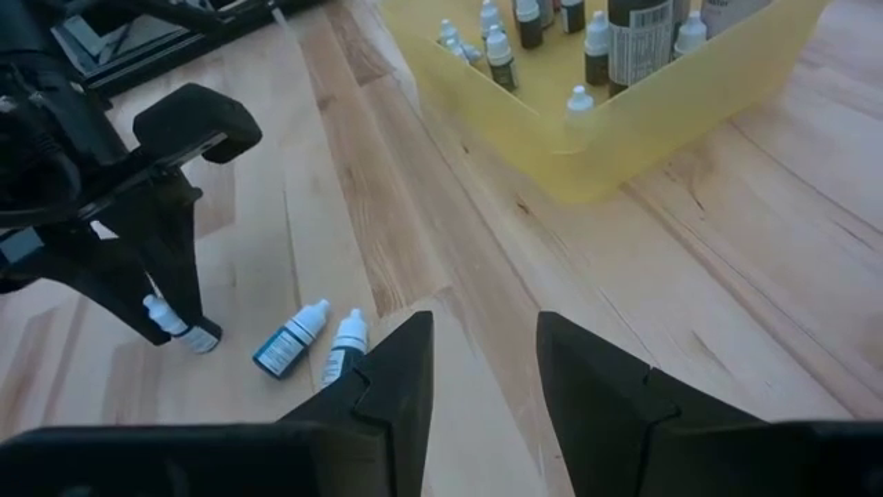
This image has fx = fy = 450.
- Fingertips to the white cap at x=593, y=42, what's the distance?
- Estimated at 26.1cm.
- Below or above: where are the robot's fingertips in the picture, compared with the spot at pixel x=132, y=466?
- The robot's fingertips appear above the spot at pixel x=132, y=466 in the picture.
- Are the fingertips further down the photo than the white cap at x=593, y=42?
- Yes.
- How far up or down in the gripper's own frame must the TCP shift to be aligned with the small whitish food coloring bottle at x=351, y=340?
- Go 6.6cm down.
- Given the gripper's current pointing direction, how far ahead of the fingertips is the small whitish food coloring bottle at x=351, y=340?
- Around 10.0cm forward.
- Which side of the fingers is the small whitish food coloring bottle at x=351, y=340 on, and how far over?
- Best guess: 5.7cm to the left.
